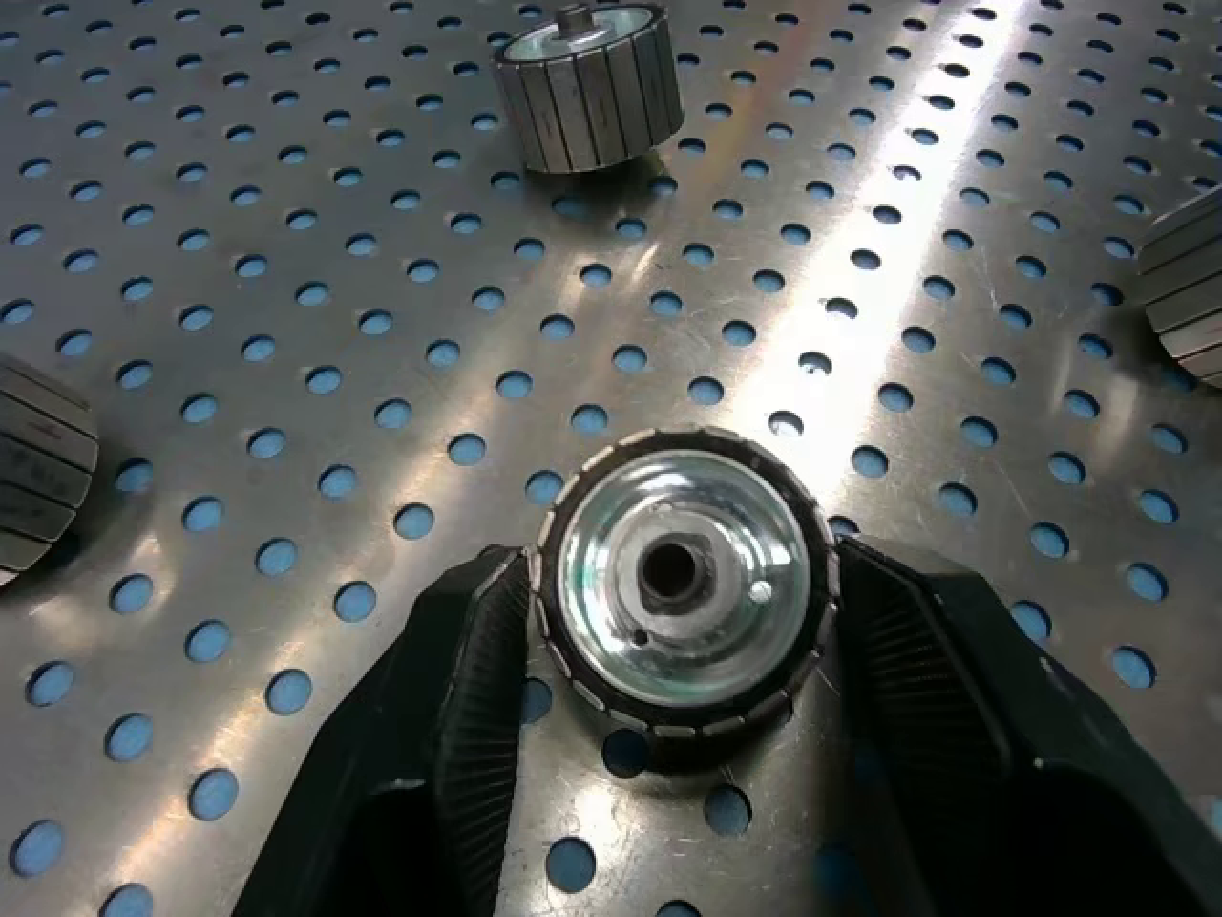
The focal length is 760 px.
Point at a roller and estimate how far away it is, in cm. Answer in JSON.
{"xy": [686, 579], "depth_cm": 10.1}
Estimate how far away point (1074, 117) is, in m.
0.17
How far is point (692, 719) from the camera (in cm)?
9.5
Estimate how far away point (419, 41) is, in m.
0.19
